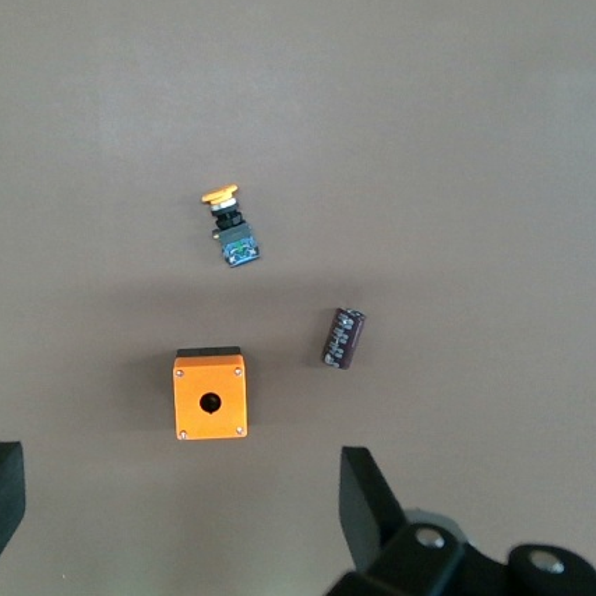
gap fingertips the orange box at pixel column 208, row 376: 38.1 cm
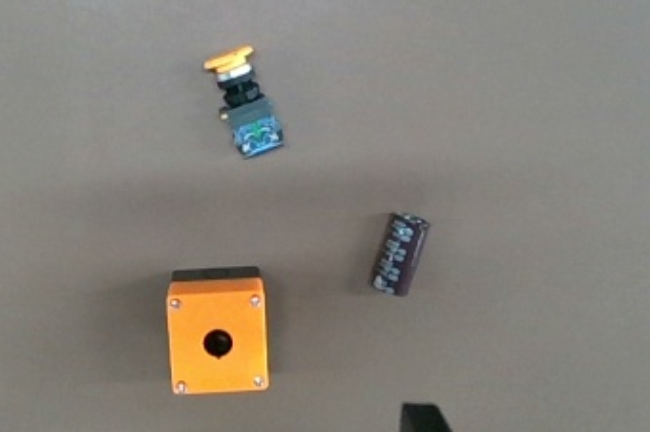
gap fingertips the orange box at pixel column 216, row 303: 38.0 cm
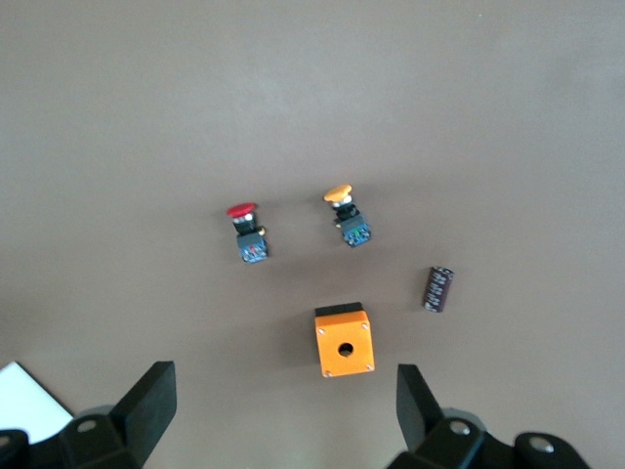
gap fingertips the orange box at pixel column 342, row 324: 35.1 cm
